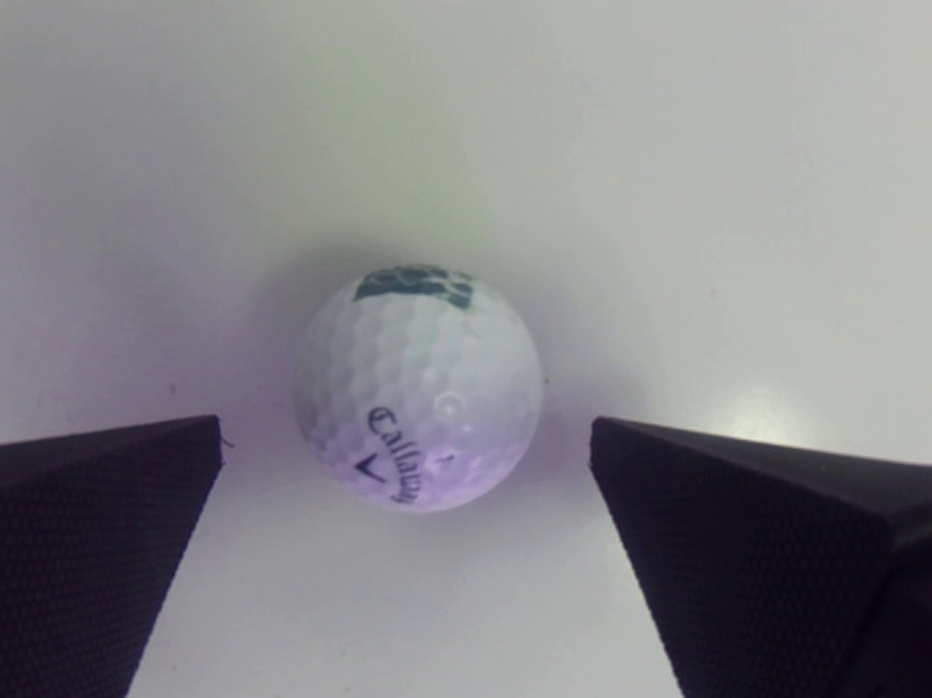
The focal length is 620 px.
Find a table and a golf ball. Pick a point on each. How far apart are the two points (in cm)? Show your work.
Table: at (651, 89), depth ≈ 13.1 cm
Golf ball: at (418, 386), depth ≈ 8.8 cm
Offset in the image plane ≈ 8.0 cm
Depth offset = 13.1 - 8.8 = 4.3 cm
Total distance = √(offset in the image plane² + depth offset²) = √(8.0² + 4.3²) = 9.1 cm
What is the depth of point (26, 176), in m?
0.140
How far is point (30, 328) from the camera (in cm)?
13.6
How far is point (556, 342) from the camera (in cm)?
12.7
